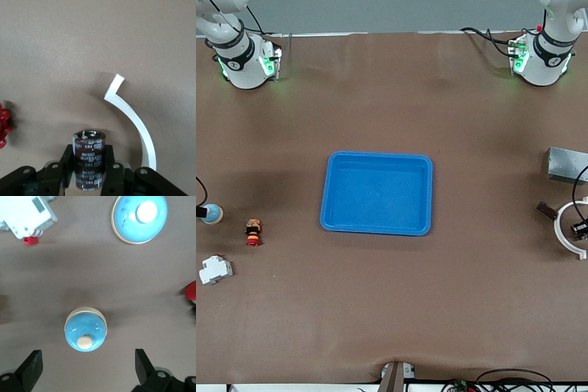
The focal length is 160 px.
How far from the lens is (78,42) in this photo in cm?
16.0

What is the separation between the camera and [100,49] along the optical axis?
0.527 ft

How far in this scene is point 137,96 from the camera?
0.543 feet

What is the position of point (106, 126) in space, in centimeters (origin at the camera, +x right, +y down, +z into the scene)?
(0.9, 3.0, 17.0)

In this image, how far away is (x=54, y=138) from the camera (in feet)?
0.566

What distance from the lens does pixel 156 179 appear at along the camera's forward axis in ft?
0.329

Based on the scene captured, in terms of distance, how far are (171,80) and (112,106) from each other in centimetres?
6.7

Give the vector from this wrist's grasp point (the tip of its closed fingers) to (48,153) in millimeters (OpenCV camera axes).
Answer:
(-46, -2, 11)

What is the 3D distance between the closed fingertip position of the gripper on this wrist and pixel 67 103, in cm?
6.3

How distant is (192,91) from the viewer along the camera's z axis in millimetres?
164

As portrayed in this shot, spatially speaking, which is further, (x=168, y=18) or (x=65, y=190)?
(x=65, y=190)

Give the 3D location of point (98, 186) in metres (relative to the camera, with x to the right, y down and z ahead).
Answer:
(0.001, 0.080, 0.141)

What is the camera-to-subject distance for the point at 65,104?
168 mm

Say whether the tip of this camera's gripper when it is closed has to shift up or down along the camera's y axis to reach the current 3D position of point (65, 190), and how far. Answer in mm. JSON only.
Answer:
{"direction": "down", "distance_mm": 42}

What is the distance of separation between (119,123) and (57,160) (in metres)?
0.073

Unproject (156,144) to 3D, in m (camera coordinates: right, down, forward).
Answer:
(0.064, 0.051, 0.171)

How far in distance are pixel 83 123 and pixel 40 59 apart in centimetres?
8.0

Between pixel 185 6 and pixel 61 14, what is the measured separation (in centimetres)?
12.3

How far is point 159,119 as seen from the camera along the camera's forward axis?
0.168 metres

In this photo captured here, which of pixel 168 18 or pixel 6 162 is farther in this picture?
pixel 6 162

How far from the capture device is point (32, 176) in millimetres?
107

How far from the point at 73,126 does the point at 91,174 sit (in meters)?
0.054

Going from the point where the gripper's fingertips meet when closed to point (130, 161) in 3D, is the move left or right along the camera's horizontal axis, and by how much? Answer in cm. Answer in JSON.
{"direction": "right", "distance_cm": 4.5}

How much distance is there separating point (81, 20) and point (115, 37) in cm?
3.8
